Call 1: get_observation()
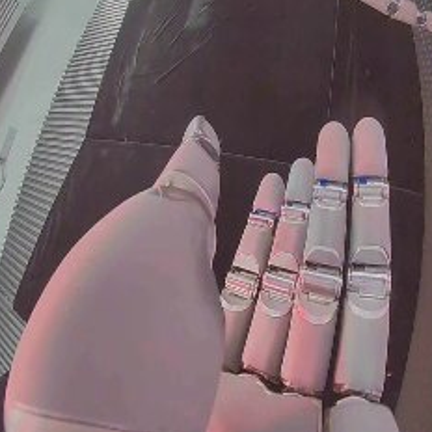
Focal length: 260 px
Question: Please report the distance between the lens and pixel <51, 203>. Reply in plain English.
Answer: Along the camera's viewing axis, pixel <51, 203> is 104 cm out.

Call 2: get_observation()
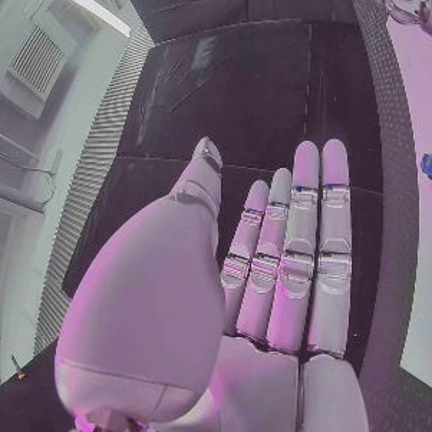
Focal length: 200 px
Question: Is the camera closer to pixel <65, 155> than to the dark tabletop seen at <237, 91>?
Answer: No

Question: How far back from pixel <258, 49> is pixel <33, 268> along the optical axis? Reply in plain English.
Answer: From the camera, pixel <33, 268> is more distant than pixel <258, 49> by 27 cm.

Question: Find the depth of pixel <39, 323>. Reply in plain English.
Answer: The range from the camera to pixel <39, 323> is 98 cm.

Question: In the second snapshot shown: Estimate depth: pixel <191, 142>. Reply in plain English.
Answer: Along the camera's viewing axis, pixel <191, 142> is 85 cm out.

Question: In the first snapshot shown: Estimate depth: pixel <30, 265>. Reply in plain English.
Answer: The camera's distance to pixel <30, 265> comes out to 94 cm.

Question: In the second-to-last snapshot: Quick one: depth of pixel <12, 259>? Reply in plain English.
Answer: Looking through the camera, pixel <12, 259> is about 105 cm away.

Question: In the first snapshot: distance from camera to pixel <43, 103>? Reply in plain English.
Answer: The camera sees pixel <43, 103> at a depth of 124 cm.

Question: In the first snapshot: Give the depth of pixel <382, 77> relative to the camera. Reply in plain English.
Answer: The z-distance from the camera to pixel <382, 77> is 74 cm.

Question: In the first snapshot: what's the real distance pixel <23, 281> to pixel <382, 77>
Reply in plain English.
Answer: Straight-line distance, pixel <23, 281> to pixel <382, 77>: 163 cm.

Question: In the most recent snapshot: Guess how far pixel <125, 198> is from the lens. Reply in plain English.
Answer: The z-distance from the camera to pixel <125, 198> is 91 cm.

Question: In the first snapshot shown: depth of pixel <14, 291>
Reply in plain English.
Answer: The distance from the camera to pixel <14, 291> is 100 cm.

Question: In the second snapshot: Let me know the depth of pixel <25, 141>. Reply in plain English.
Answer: The z-distance from the camera to pixel <25, 141> is 134 cm.

